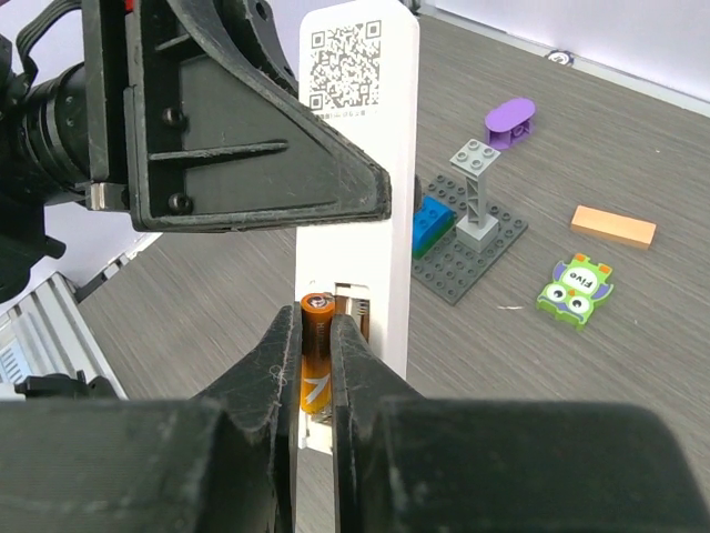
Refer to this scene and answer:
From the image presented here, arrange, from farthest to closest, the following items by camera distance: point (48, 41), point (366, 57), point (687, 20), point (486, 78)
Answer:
point (486, 78) → point (687, 20) → point (48, 41) → point (366, 57)

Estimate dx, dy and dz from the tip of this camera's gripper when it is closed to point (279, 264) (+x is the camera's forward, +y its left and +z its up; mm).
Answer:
(451, 84, 19)

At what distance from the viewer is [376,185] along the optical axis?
0.141 meters

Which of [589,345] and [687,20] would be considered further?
[687,20]

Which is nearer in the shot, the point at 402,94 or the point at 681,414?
the point at 402,94

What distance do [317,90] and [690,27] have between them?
596mm

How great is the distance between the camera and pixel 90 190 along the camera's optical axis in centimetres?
15.5

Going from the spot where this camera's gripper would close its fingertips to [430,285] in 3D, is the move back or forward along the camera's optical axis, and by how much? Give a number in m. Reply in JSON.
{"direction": "forward", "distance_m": 0.383}

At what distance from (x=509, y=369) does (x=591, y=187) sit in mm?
237

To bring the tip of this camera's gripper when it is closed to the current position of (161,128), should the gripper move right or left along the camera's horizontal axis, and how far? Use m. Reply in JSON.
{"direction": "left", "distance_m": 0.054}

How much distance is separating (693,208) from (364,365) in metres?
0.552

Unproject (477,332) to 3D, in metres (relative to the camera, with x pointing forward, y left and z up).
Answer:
(0.501, -0.125, -0.068)

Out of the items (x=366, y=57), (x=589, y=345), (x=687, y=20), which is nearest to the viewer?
(x=366, y=57)

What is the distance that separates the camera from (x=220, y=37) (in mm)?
157

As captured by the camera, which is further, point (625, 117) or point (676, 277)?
point (625, 117)

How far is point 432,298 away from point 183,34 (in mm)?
417

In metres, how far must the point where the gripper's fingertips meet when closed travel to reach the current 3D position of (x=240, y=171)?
0.057

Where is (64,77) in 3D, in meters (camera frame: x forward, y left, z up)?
(0.189, 0.119, 0.078)

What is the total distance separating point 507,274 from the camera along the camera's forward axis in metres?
0.526

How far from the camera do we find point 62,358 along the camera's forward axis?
599mm

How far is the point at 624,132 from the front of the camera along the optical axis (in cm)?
58.4

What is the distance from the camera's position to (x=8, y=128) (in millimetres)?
200

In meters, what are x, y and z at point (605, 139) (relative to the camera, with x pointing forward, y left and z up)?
(0.586, -0.297, 0.151)

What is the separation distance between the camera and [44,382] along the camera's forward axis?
41.8 centimetres

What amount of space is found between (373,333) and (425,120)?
568 mm

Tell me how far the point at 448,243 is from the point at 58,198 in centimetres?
41.2

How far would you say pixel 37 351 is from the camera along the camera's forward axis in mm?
615
